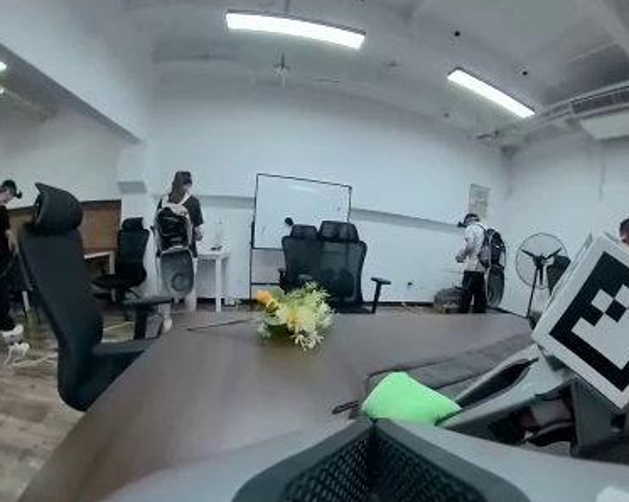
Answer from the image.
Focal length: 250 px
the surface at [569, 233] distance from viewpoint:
254.0 centimeters
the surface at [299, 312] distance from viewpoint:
56.3 centimeters
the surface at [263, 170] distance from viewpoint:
335.0 centimeters
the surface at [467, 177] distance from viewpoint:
372.6 centimeters
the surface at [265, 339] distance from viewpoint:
53.8 centimeters
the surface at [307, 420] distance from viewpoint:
27.4 centimeters
